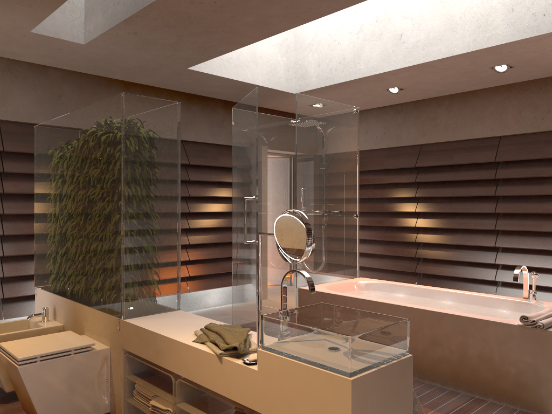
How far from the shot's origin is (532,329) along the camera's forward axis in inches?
110

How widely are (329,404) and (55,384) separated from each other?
1.62m

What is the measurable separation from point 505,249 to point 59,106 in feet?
16.2

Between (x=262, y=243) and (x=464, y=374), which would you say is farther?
(x=262, y=243)

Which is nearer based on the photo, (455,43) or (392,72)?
(455,43)

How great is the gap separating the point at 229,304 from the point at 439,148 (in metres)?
3.31

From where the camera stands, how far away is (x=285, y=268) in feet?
17.4

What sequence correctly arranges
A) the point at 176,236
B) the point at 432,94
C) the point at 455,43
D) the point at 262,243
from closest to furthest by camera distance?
the point at 176,236 → the point at 455,43 → the point at 262,243 → the point at 432,94

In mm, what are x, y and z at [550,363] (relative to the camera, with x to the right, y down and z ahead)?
(1564, 888, 2721)

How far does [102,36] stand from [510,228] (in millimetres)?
4441

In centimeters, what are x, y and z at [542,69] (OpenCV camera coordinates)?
(252, -130, 451)

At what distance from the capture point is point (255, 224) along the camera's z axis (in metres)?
4.01

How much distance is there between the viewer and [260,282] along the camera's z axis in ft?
5.84

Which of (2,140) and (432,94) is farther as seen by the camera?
(432,94)

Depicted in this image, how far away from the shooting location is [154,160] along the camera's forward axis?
8.67 ft

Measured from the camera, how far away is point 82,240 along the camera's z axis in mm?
2904

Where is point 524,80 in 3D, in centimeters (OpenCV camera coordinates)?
(255, -130, 490)

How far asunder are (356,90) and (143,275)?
3.59 m

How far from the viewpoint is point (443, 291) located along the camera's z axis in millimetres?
4052

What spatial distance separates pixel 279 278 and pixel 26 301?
250 cm

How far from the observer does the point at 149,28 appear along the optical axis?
3.48 m

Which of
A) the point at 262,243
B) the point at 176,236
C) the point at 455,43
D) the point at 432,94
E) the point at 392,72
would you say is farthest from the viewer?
the point at 432,94

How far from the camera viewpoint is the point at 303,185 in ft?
13.9
